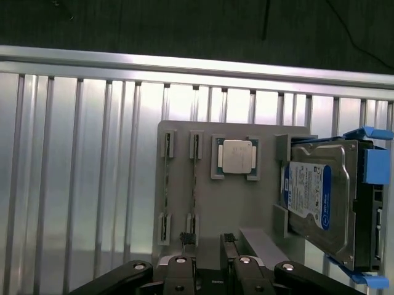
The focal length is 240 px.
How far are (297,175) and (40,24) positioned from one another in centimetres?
137.9

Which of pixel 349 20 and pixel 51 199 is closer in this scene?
pixel 51 199

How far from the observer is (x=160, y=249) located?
0.323m

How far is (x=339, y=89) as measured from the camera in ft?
1.116

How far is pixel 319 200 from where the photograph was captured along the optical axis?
22.6cm

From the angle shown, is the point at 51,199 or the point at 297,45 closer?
the point at 51,199

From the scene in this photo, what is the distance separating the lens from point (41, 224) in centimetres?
32.6

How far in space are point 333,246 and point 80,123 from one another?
1.064ft

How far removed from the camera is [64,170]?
326mm

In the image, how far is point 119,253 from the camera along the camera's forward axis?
32.7cm

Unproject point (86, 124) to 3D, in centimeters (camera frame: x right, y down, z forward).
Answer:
(-15.0, -3.6, 32.9)

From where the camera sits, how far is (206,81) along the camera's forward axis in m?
0.335

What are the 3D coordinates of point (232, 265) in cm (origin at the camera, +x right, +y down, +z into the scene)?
(1.6, 5.1, 10.7)

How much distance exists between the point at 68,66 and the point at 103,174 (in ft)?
0.512

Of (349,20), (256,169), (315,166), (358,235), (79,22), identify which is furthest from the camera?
(349,20)

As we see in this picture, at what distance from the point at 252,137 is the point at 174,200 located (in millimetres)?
130

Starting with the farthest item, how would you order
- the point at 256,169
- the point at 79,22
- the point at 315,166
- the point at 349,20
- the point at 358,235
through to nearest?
1. the point at 349,20
2. the point at 79,22
3. the point at 256,169
4. the point at 315,166
5. the point at 358,235

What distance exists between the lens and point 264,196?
32.7 centimetres

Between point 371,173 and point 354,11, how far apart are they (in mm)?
1453

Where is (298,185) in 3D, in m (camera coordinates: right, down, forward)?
(0.114, 0.039, 0.271)

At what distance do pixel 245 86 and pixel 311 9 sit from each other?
1198mm

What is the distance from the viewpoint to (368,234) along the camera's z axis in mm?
181

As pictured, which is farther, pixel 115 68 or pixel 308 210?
pixel 115 68
